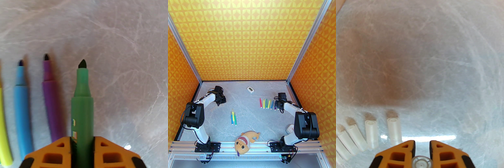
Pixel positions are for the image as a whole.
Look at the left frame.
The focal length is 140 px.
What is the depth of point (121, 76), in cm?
13.5
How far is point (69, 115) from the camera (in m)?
0.132
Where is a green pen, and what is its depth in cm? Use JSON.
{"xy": [82, 101], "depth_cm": 8.3}
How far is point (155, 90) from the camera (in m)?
0.133
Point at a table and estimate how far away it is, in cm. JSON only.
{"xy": [111, 28], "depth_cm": 14.1}
